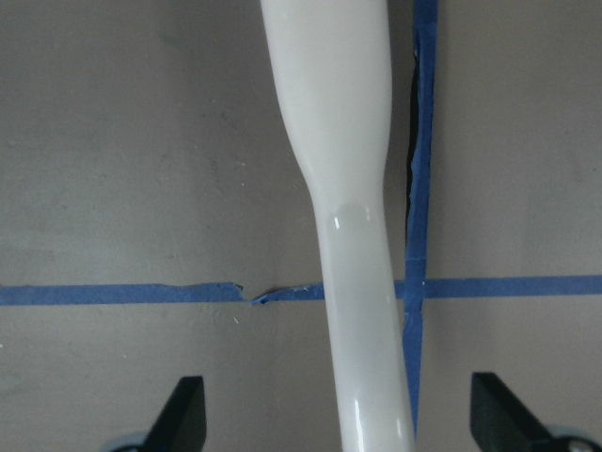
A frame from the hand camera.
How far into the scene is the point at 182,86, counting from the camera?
Around 18.8 cm.

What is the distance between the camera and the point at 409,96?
Around 18.8 cm.

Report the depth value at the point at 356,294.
Around 13.7 cm.

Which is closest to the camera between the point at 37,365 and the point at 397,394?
The point at 397,394.

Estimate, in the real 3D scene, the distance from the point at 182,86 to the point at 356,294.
Around 11.9 cm.

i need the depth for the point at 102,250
Around 20.7 cm.

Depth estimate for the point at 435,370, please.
Around 22.2 cm.

